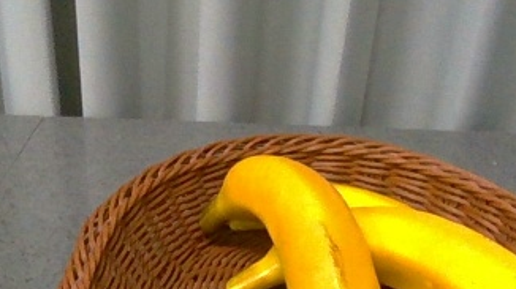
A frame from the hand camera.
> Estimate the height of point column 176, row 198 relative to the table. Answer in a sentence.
It's 4.9 cm up.
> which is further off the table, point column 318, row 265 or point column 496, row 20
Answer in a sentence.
Point column 496, row 20 is higher.
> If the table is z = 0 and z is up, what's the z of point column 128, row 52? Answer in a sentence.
It's 5.9 cm up.
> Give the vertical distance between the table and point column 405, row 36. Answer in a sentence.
It's 8.1 cm up.
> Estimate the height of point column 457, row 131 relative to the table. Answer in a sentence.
It's 0.0 cm up.
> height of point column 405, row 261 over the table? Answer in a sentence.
It's 6.9 cm up.
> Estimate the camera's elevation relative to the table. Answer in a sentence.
The camera is at 24.1 cm.
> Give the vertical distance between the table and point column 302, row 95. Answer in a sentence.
It's 1.9 cm up.
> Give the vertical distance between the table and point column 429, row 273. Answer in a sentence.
Its height is 7.1 cm.
